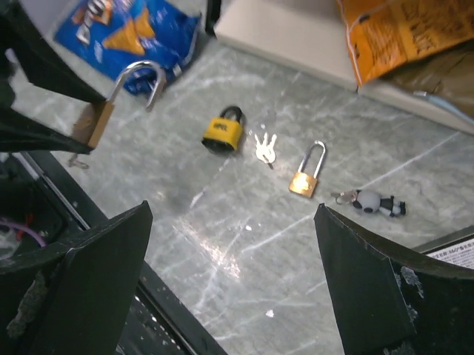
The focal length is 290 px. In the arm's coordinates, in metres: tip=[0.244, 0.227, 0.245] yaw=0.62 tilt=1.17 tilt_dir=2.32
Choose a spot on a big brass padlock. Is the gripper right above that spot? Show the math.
Big brass padlock: pixel (89, 126)
Going straight down, the gripper lands at: (295, 239)
Error right in the picture ≈ -0.179 m
Error up in the picture ≈ 0.106 m
Picture right, in the arm's axes = (cos(yaw), sin(yaw)) = (cos(0.62), sin(0.62)) = (0.814, 0.581)
Picture up, in the arm's axes = (-sin(yaw), cos(yaw)) = (-0.581, 0.814)
Move = error right * picture right + error up * picture up = -0.179 * (0.814, 0.581) + 0.106 * (-0.581, 0.814) = (-0.207, -0.018) m
Target = tip + move = (0.244, 0.227) + (-0.207, -0.018) = (0.037, 0.209) m
Distance to move = sqrt((-0.207)^2 + (-0.018)^2) = 0.208 m
Lined up (within 0.02 m)? 0.208 >= 0.02, so no
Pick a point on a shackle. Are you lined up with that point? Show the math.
Shackle: pixel (320, 143)
Going straight down, the gripper lands at: (295, 239)
Error right in the picture ≈ 0.039 m
Error up in the picture ≈ 0.122 m
Picture right, in the arm's axes = (cos(yaw), sin(yaw)) = (cos(0.62), sin(0.62)) = (0.814, 0.581)
Picture up, in the arm's axes = (-sin(yaw), cos(yaw)) = (-0.581, 0.814)
Move = error right * picture right + error up * picture up = 0.039 * (0.814, 0.581) + 0.122 * (-0.581, 0.814) = (-0.039, 0.122) m
Target = tip + move = (0.244, 0.227) + (-0.039, 0.122) = (0.205, 0.349) m
Distance to move = sqrt((-0.039)^2 + 0.122^2) = 0.128 m
Lined up (within 0.02 m)? 0.128 >= 0.02, so no
